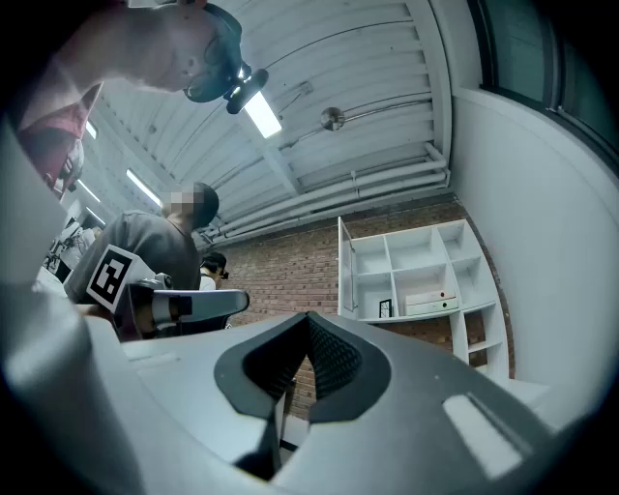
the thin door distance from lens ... 0.8 m.
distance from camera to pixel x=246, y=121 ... 1.1 m.
